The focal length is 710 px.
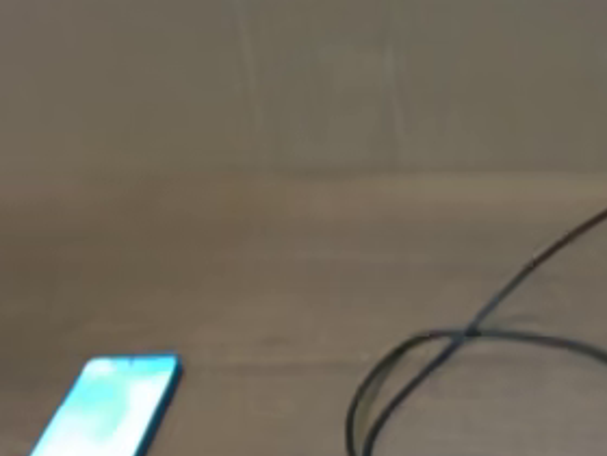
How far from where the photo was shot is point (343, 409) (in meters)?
0.45

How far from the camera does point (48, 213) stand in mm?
763

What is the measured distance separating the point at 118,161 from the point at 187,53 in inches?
6.64

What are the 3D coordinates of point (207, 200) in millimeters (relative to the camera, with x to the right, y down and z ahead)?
(-96, -27, 723)

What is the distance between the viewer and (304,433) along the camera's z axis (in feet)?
1.42

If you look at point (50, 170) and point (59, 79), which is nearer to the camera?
point (59, 79)

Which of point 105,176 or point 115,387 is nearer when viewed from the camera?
point 115,387

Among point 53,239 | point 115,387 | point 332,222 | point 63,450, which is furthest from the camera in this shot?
point 53,239

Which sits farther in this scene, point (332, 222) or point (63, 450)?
point (332, 222)

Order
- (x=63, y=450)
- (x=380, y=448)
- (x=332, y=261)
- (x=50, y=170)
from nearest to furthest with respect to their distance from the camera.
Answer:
(x=380, y=448) → (x=63, y=450) → (x=332, y=261) → (x=50, y=170)

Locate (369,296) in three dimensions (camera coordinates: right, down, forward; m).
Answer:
(0.052, 0.053, 0.539)

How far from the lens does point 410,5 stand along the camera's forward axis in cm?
61.9

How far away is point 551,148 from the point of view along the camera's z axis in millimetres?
640

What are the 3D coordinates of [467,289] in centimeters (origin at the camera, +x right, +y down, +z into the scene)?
(12.4, 4.7, 52.4)

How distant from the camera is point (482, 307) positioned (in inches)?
19.80

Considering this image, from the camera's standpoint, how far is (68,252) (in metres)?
0.69

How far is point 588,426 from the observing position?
0.40 meters

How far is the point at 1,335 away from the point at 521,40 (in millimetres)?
502

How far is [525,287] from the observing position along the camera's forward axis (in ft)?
1.69

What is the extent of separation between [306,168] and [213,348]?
0.27 m

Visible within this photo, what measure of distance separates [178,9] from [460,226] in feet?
1.13

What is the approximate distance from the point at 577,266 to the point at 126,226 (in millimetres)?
425

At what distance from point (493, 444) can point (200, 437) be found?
18.1 centimetres
